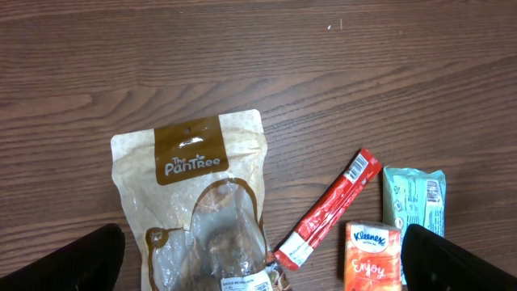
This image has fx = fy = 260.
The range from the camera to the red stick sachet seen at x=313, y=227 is 286mm.
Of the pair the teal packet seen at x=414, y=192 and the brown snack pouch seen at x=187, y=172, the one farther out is the teal packet.
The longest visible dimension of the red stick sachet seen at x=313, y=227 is 158mm.
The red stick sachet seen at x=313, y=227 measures 30mm across.
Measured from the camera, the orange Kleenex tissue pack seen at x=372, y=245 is 268mm away.
